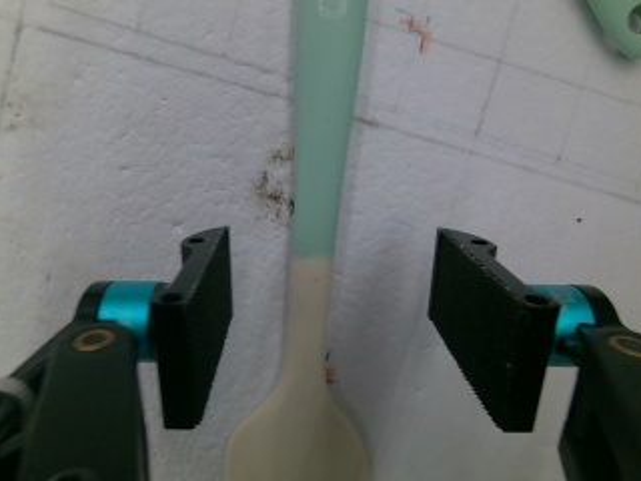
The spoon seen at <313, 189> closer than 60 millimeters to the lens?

Nope.

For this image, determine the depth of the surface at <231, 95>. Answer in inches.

4.5

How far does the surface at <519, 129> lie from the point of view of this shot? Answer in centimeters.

12.2

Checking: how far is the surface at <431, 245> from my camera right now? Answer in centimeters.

12.3

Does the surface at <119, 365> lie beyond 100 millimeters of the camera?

Nope.

